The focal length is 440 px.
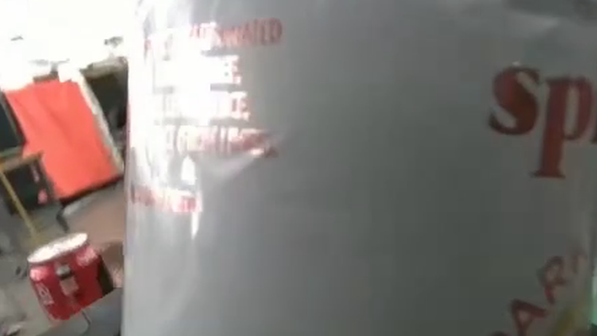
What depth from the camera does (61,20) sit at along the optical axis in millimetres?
4415

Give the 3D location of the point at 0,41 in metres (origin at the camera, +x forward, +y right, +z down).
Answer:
(4.217, -2.973, -1.266)

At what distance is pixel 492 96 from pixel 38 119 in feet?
18.301

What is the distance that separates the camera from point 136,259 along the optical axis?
0.200ft

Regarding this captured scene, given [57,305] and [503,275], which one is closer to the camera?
[503,275]

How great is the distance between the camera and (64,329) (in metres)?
0.063

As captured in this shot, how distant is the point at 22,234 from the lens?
357.5 centimetres

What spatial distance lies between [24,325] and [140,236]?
3.221 metres

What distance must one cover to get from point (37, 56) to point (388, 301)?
207.75 inches

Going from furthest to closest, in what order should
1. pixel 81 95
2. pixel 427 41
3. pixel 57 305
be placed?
pixel 81 95, pixel 57 305, pixel 427 41

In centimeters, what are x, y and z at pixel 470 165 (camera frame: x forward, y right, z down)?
(5.0, 1.9, 0.0)

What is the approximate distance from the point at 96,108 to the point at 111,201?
1.200 metres

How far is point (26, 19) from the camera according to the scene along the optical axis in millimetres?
4272

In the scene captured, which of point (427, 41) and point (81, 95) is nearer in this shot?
point (427, 41)

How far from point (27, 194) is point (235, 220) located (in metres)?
4.658

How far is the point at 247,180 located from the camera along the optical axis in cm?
5.2

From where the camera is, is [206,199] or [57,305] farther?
[57,305]

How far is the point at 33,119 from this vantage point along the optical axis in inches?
185.27

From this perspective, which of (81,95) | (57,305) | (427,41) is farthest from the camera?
(81,95)

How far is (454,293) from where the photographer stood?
50 mm

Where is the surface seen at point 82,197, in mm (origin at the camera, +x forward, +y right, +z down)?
(5110, -2625, 359)

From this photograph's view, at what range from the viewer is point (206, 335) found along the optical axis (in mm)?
52

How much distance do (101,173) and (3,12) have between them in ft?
6.487
